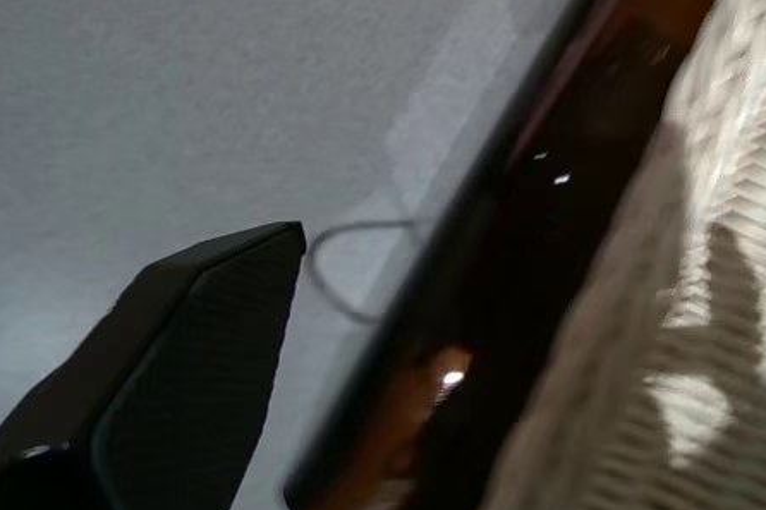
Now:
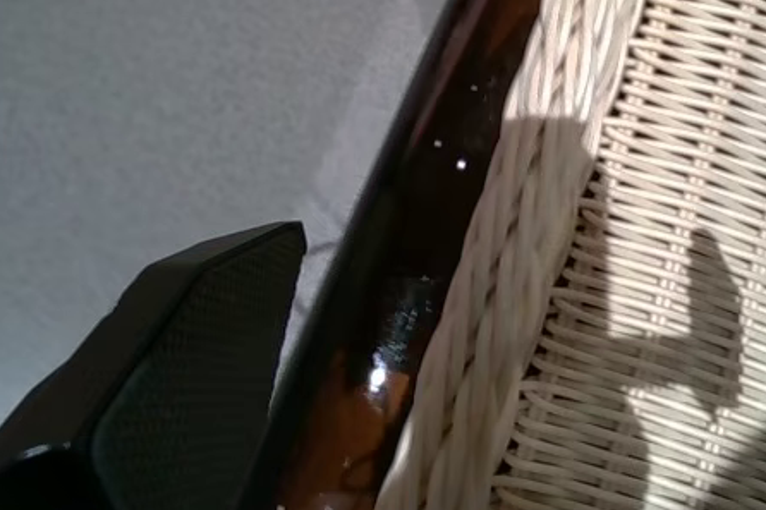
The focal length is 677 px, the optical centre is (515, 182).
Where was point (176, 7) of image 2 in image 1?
out of view
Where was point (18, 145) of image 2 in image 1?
[106, 68]
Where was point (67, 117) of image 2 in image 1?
[155, 48]
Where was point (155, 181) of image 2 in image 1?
[231, 121]
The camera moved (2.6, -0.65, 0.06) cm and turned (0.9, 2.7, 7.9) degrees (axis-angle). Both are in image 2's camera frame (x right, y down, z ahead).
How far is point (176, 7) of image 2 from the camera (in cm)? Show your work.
Same point in image 1: out of view, so can't triangulate
Depth by eye ≈ 55.1 cm
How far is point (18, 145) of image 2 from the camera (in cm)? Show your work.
Same point in image 1: (106, 68)
Lens distortion: too large to triangulate
Depth by eye ≈ 52.0 cm
